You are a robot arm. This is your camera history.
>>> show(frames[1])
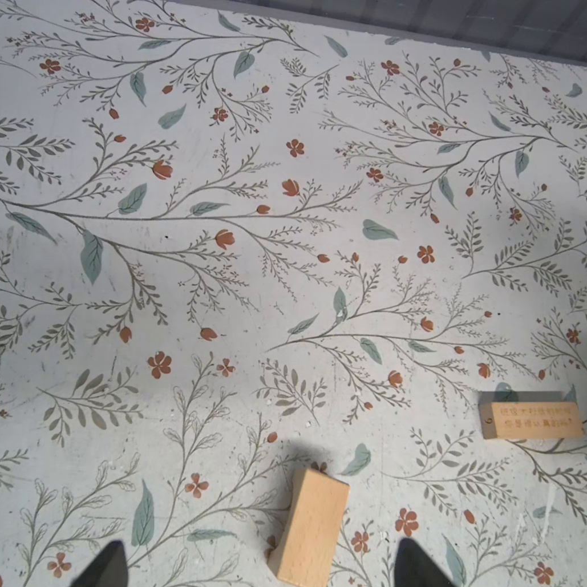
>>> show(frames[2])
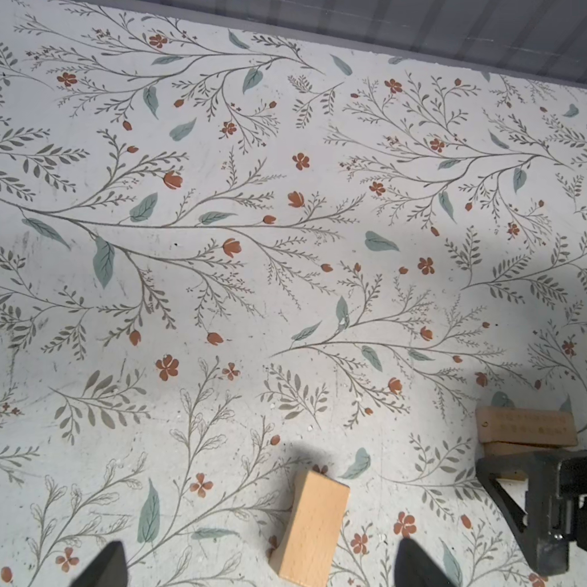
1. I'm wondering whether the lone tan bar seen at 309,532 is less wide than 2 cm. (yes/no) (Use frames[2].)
No
